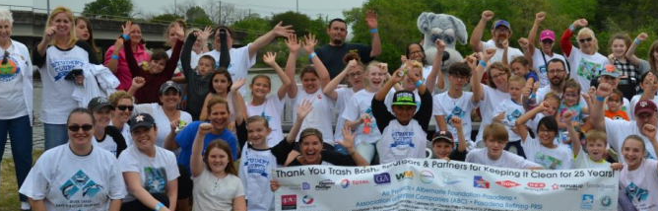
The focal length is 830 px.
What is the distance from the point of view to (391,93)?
370 inches

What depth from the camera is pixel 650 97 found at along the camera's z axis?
9.87 m

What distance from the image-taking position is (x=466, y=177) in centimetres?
819

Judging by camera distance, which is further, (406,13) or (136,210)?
(406,13)

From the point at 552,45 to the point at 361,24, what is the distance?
63.1 metres

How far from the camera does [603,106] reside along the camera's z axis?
29.8 ft

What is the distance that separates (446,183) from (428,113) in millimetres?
1017

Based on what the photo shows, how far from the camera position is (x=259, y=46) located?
10424mm

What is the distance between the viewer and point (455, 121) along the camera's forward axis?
853cm

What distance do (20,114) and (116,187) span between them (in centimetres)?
226

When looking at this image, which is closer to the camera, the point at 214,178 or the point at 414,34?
the point at 214,178

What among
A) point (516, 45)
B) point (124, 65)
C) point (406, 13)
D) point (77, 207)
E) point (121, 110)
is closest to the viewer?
point (77, 207)

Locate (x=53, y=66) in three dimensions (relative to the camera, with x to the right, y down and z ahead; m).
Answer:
(-3.05, -0.43, 9.18)

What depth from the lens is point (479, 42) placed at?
1171 cm

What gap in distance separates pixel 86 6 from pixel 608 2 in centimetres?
5105

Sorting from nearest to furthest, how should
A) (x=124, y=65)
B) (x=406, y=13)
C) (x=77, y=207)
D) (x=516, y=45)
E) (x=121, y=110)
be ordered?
1. (x=77, y=207)
2. (x=121, y=110)
3. (x=124, y=65)
4. (x=516, y=45)
5. (x=406, y=13)

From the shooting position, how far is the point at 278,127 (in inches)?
378

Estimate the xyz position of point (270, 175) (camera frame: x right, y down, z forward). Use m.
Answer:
(-0.57, 0.69, 8.05)

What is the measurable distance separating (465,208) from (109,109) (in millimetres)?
3677

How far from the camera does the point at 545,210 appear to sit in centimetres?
814

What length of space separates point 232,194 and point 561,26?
60.7m

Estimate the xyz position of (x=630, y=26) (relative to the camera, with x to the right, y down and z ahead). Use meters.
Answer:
(25.46, -6.69, 69.74)

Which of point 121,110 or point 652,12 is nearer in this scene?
point 121,110
